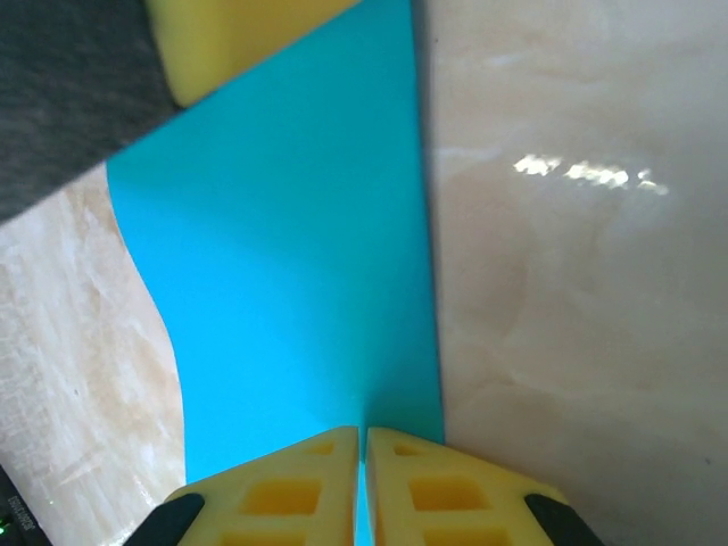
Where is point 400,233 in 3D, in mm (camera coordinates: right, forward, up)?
(6, 77, 8)

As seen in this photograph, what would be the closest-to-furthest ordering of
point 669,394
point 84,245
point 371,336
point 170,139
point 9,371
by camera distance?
point 669,394 < point 371,336 < point 170,139 < point 84,245 < point 9,371

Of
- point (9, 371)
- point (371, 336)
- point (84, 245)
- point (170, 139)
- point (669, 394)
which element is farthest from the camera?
point (9, 371)

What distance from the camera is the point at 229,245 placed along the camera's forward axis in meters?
0.108

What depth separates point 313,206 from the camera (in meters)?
0.088

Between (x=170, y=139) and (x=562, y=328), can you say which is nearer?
(x=562, y=328)

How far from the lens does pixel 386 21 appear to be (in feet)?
0.228

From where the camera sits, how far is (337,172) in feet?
0.271

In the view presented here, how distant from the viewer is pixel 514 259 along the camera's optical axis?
66mm

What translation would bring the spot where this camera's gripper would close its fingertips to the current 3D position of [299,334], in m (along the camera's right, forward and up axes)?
(-0.015, 0.006, 0.023)

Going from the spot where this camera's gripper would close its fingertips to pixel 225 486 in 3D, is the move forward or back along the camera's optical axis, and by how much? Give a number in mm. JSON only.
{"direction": "back", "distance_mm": 28}

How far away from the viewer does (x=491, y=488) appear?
0.212 ft

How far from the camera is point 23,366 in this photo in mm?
263

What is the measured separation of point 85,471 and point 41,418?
6.1 centimetres

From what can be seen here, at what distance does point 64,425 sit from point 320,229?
0.228 meters

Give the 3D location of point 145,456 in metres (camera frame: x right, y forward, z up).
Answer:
(-0.084, 0.171, -0.069)

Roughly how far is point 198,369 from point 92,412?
10.9 centimetres

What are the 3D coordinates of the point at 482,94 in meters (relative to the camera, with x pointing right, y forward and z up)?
(0.017, 0.063, 0.026)

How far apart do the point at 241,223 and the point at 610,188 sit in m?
0.075

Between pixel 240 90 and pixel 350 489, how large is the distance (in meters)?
0.078

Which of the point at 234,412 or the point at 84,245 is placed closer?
the point at 234,412

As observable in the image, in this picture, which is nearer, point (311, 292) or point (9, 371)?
point (311, 292)

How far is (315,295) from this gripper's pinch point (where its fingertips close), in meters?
0.033

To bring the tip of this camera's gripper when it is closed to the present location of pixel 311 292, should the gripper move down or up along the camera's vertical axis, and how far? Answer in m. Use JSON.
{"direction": "up", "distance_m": 0.032}

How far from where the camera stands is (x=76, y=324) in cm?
19.0

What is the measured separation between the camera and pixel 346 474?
0.226 feet
